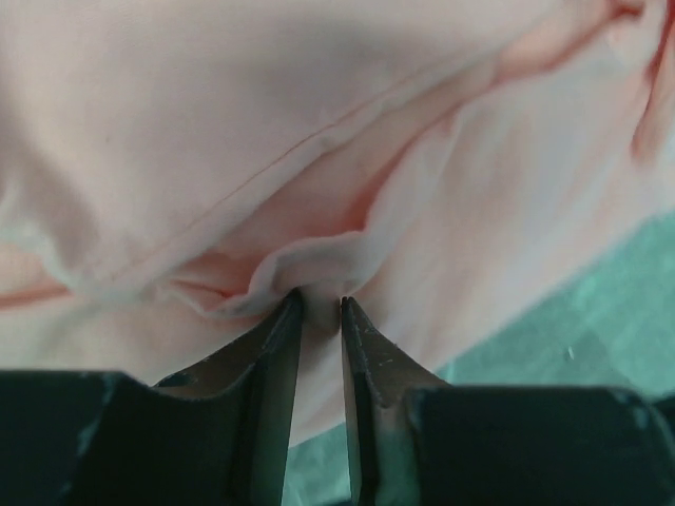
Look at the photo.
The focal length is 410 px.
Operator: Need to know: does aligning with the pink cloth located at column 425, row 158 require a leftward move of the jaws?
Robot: no
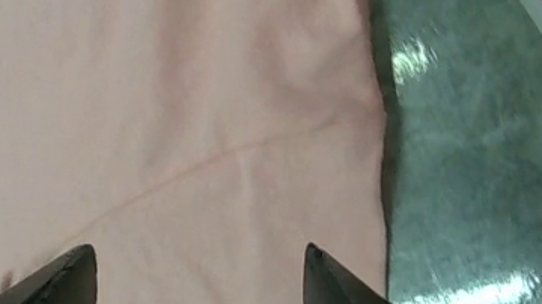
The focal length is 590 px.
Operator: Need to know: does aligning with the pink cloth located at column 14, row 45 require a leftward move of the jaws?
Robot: yes
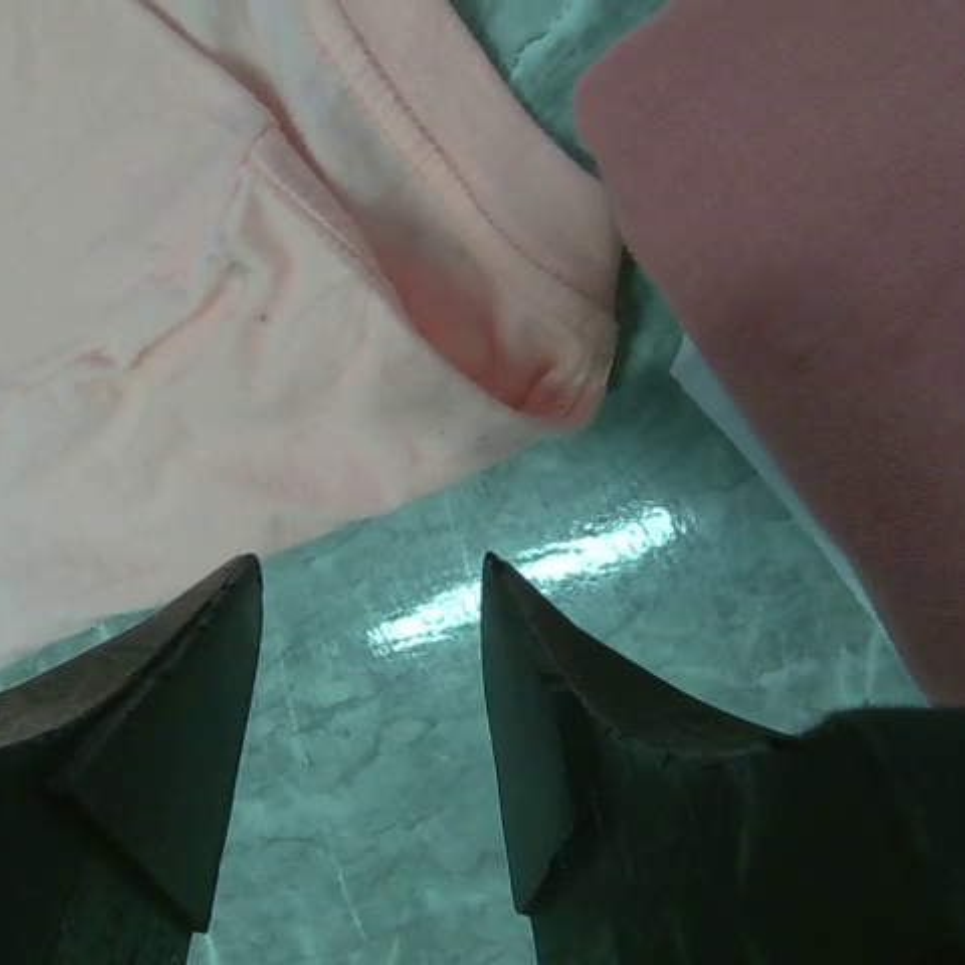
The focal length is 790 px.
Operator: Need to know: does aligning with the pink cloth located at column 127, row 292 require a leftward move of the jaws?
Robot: yes
